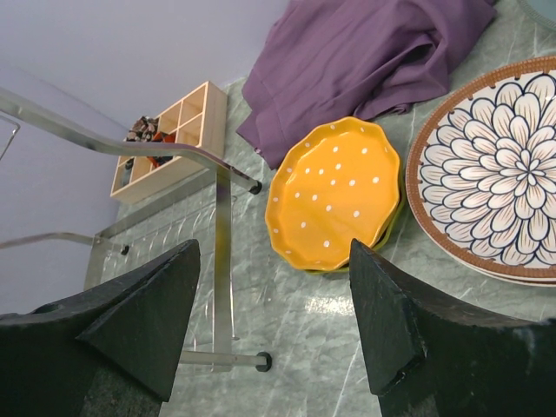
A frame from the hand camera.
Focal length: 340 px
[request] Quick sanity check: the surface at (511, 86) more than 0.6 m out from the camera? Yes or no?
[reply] no
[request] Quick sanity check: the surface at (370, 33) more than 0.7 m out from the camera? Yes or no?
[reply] no
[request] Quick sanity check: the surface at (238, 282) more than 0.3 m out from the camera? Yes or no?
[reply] yes
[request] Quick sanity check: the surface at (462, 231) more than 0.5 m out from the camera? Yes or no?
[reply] no
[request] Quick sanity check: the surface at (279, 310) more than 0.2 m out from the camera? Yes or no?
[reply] yes
